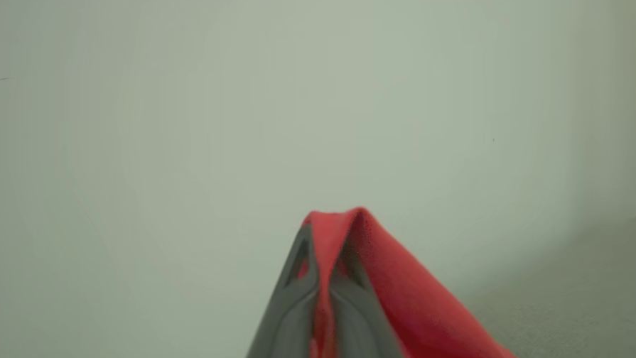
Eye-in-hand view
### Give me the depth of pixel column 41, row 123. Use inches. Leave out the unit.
20.9

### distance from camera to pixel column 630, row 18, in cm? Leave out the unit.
104.2

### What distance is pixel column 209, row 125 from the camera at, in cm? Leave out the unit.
62.5

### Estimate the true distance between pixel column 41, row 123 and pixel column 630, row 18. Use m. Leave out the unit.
1.554

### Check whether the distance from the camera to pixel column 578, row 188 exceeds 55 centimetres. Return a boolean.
true

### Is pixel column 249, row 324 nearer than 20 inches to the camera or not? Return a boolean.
false

